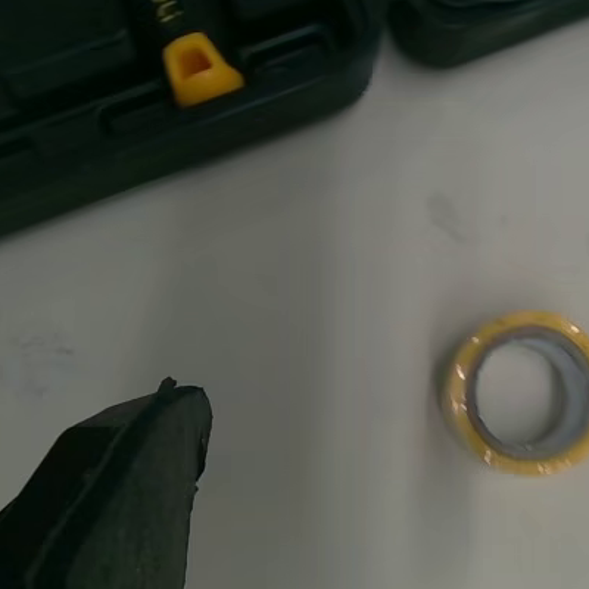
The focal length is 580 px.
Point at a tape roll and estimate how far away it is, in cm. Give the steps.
Position in the image: (583, 417)
Edges: (473, 451), (588, 337)
Span in the image = sqrt((588 - 473)**2 + (451 - 337)**2) = 162 px
Physical span ~ 4.5 cm
Depth = focal length * physical span / span in the image = 580 * 4.5 / 162 = 16.1 cm
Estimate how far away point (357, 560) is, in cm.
15.5
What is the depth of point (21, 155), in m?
0.16
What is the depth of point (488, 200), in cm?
17.3
